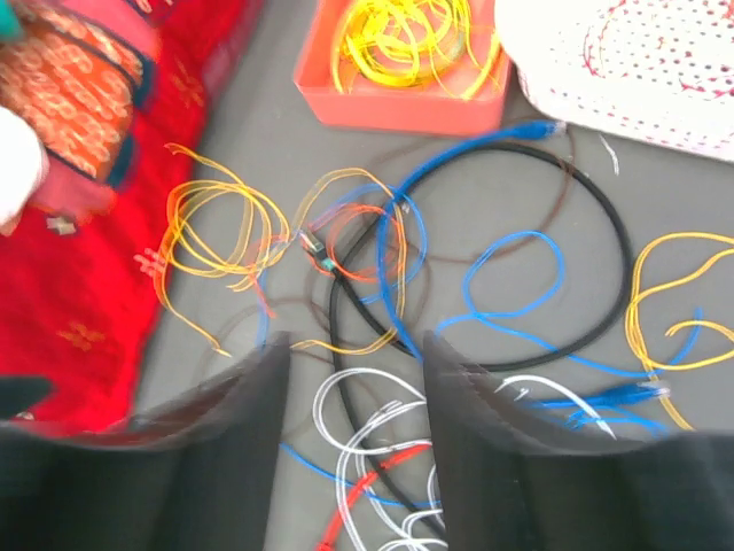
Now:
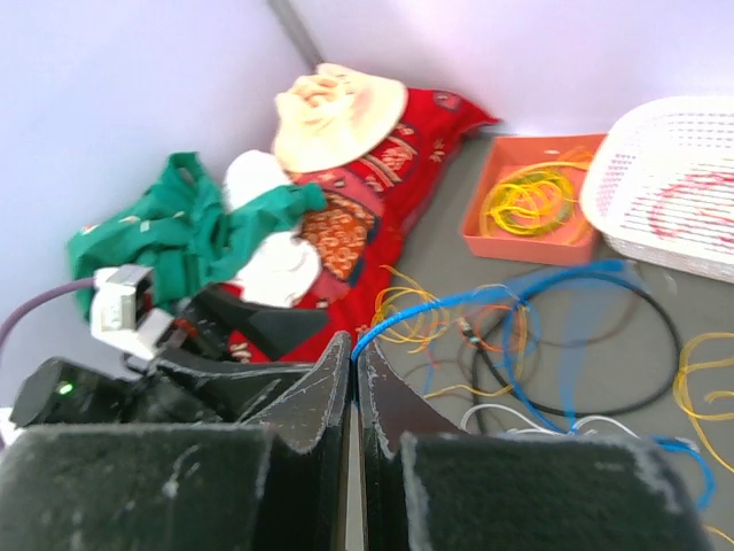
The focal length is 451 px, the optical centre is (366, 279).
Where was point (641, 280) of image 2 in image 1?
[573, 153]
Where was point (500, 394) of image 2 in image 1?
[375, 349]
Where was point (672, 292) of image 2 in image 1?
[615, 171]
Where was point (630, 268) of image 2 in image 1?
[556, 133]
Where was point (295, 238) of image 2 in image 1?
out of view
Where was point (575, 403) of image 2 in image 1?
[487, 349]
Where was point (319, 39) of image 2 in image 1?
out of view
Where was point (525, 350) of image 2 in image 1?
[407, 273]
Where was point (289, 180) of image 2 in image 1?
out of view
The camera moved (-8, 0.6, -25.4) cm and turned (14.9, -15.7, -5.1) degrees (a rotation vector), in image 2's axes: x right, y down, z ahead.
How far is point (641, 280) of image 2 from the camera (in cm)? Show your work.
Match in image 1: (573, 153)
Lens distortion: small
Corrected for the turn = (573, 153) rotated by (-14.9, 15.7, 5.1) degrees = (745, 290)
Disparity in x = 745 - 641 = 104 px
Pixels from centre = 745 - 366 = 379 px
Depth = (focal length × move right - pixels from centre × move ahead) / disparity = (451 × (-8) - 379 × (-25.4)) / 104 = (-3608 - (-9626.6)) / 104 = 6018.6 / 104 = 57.9 cm
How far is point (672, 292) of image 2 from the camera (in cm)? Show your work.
Match in image 1: (615, 171)
Lens distortion: small
Corrected for the turn = (615, 171) rotated by (-14.9, 15.7, 5.1) degrees = (807, 313)
Disparity in x = 807 - 672 = 135 px
Pixels from centre = 807 - 366 = 441 px
Depth = (focal length × move right - pixels from centre × move ahead) / disparity = (451 × (-8) - 441 × (-25.4)) / 135 = (-3608 - (-11201.4)) / 135 = 7593.4 / 135 = 56.2 cm
